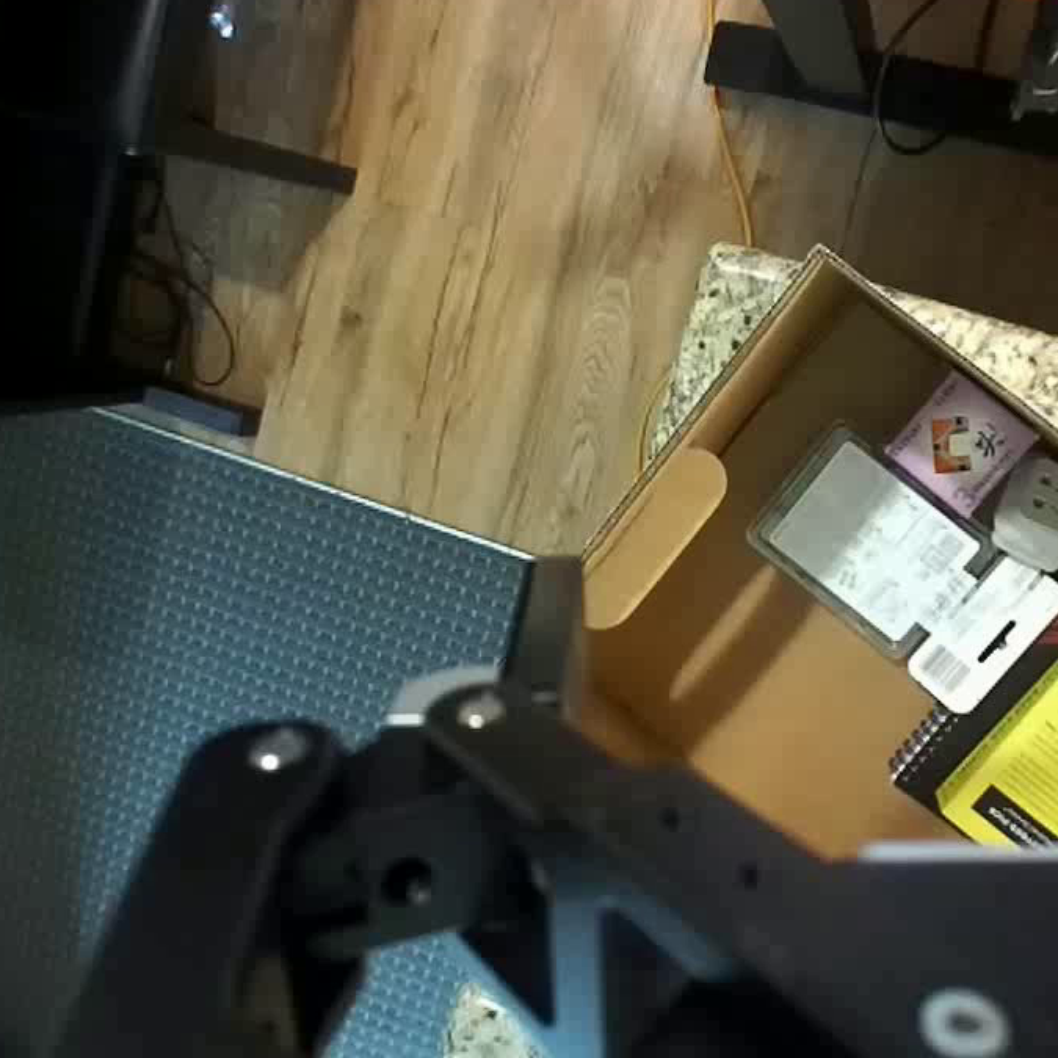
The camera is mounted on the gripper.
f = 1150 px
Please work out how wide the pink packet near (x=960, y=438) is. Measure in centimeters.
6.0 cm.
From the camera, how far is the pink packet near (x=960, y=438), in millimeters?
643 mm.
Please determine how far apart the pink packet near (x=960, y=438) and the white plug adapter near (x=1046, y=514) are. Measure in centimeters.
6.7 cm.
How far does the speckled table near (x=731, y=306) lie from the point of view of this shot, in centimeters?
70.8 cm.
